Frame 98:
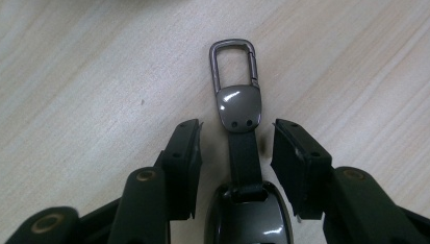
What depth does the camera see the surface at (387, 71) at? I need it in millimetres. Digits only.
118
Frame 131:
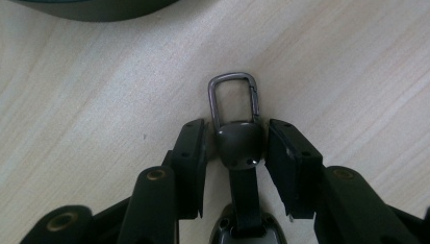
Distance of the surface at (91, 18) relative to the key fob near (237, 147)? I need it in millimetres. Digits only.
78
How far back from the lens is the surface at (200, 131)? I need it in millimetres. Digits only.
84
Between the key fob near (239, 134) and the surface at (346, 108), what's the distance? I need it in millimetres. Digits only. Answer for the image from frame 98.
65
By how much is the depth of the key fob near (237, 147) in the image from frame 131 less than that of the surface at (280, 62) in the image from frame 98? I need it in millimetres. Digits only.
26
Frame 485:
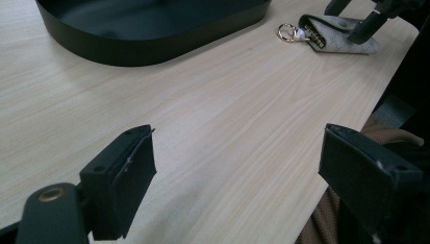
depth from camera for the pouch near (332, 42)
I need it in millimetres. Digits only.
290
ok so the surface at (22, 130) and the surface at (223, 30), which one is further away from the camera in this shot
surface at (223, 30)
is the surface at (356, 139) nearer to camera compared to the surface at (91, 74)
yes
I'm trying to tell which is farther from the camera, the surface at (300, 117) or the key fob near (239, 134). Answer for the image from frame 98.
surface at (300, 117)
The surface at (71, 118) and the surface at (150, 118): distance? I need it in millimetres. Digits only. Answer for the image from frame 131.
38
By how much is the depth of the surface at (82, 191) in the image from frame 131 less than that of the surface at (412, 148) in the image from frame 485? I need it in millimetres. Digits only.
191
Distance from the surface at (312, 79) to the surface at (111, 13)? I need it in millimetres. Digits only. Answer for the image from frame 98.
102
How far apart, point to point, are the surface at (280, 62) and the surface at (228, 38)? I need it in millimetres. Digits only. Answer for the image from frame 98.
29
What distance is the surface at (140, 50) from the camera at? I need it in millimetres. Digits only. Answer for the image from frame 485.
197
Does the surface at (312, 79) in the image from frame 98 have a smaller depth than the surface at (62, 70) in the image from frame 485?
yes
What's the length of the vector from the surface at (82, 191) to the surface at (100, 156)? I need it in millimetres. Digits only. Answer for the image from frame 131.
22
